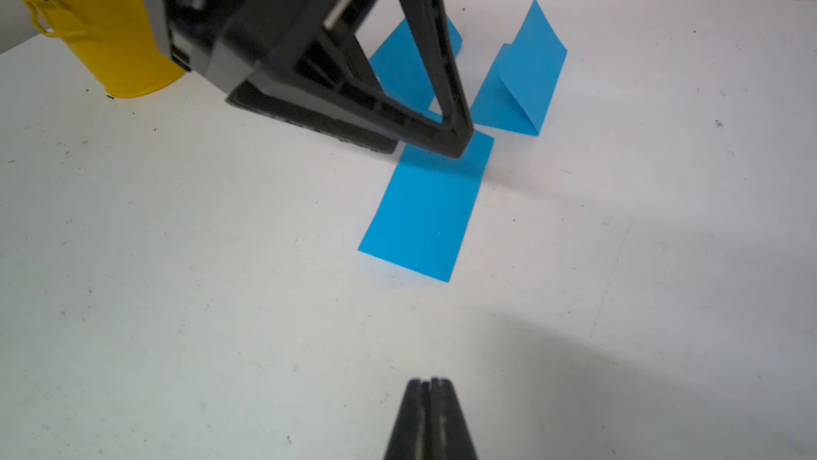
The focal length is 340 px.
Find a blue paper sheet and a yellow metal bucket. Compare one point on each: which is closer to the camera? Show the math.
Blue paper sheet: at (414, 237), depth: about 22.5 cm
Yellow metal bucket: at (91, 11), depth: about 29.9 cm
Compare the depths: 22.5 < 29.9
Closer to the camera: blue paper sheet
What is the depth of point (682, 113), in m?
0.273
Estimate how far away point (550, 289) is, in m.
0.199
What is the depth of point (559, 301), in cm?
19.4
